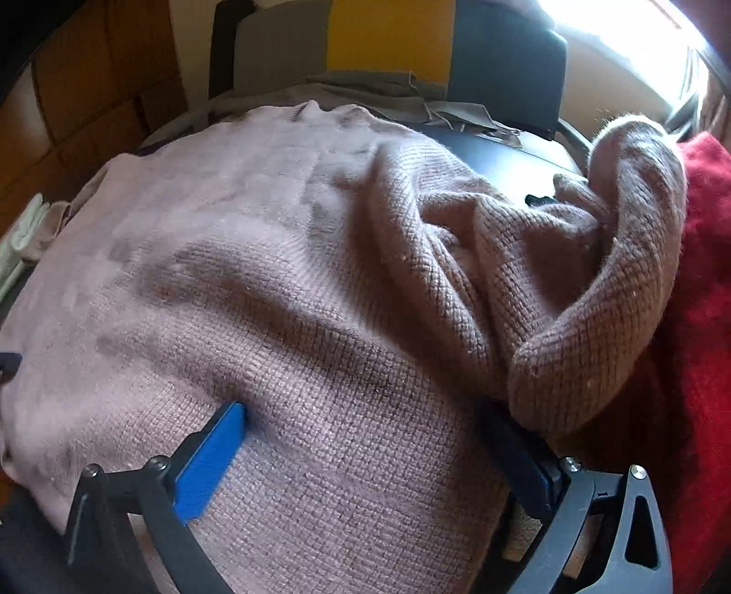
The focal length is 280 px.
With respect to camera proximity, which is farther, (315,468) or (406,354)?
(406,354)

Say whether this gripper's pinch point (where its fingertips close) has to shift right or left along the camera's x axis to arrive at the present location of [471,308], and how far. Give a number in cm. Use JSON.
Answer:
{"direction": "right", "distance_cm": 4.6}

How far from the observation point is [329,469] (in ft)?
0.318

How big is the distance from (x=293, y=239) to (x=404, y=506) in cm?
14.9

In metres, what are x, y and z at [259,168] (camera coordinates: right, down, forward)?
(-0.095, -0.137, 0.216)

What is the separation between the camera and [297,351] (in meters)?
0.122

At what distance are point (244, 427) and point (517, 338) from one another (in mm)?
117

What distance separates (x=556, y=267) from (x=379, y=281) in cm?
9.0

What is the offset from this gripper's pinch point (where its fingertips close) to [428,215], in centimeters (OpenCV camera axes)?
(3.6, -9.6, 2.2)

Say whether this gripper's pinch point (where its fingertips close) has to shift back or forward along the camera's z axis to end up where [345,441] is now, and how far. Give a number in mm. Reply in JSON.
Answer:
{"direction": "back", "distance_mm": 26}

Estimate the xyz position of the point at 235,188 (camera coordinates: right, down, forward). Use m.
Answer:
(-0.108, -0.110, 0.201)

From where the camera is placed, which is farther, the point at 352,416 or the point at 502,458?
the point at 352,416

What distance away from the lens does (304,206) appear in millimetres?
182

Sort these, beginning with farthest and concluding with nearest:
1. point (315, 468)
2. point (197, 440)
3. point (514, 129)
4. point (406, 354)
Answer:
point (514, 129) > point (406, 354) > point (315, 468) > point (197, 440)

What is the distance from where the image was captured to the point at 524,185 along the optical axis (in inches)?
9.77

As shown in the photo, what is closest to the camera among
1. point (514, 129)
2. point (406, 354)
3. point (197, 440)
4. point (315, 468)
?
point (197, 440)

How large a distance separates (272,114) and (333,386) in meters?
0.376

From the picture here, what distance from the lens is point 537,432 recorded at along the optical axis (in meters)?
0.080

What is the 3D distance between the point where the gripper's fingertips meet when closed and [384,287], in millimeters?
55

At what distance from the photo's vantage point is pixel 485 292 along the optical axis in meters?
0.120

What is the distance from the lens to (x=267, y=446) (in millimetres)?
102

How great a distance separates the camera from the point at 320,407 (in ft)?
0.357

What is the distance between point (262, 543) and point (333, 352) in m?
0.088

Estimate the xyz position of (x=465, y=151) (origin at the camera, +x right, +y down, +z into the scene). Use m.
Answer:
(0.124, -0.206, 0.284)

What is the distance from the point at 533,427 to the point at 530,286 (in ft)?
0.196

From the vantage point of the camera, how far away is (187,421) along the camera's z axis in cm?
10.0
